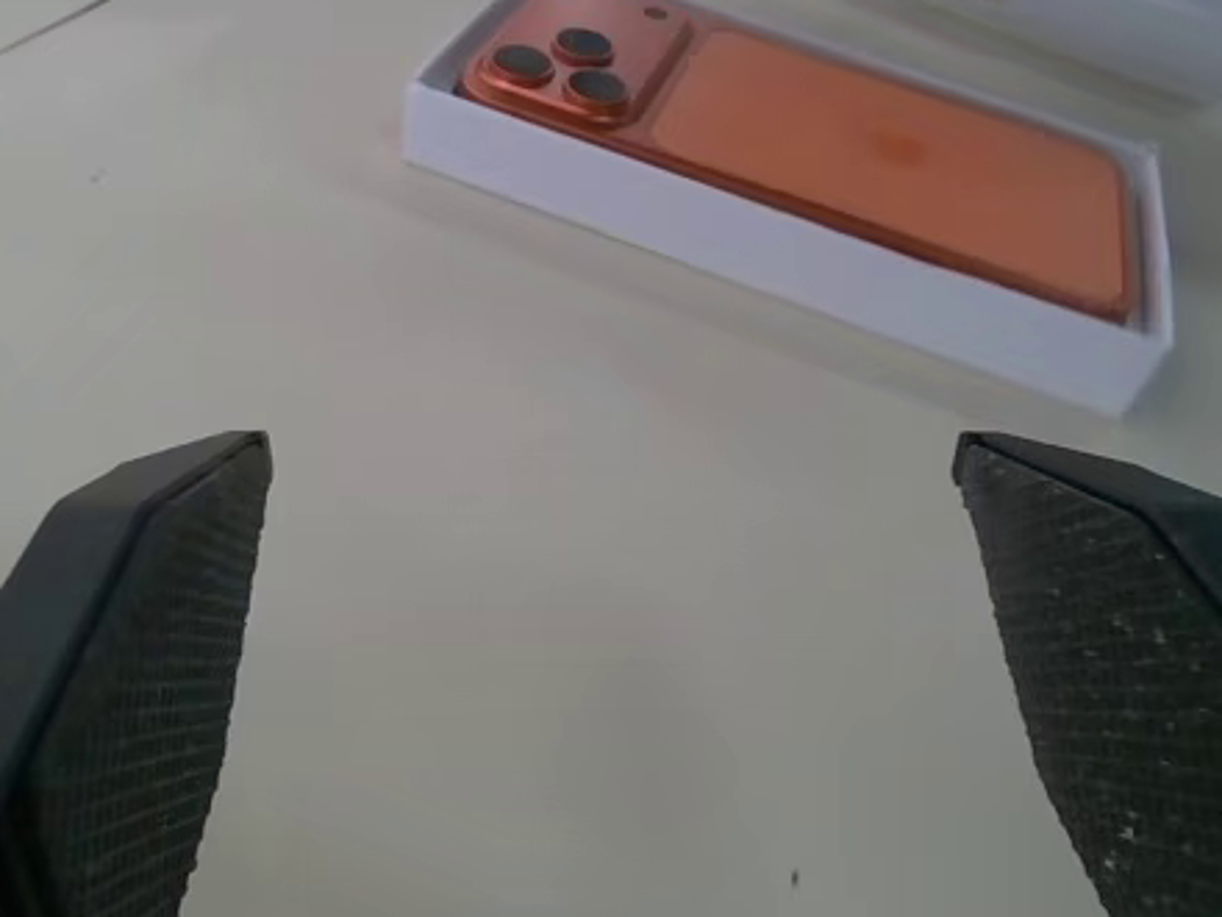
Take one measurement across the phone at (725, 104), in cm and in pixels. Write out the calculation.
True size ≈ 15.9 cm
Edge pixels: (498, 27), (1134, 244)
Size in pixels = √((1134 - 498)² + (244 - 27)²) = 672 px
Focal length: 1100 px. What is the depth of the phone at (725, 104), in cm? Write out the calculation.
Depth = focal length × true size / size in pixels = 1100 × 15.9 / 672 = 26.0 cm
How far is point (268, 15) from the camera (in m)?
0.305
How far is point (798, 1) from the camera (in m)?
0.365
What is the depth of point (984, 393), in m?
0.232
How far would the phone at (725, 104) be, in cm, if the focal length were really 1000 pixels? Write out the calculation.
Depth = focal length × true size / size in pixels = 1000 × 15.9 / 672 = 23.7 cm
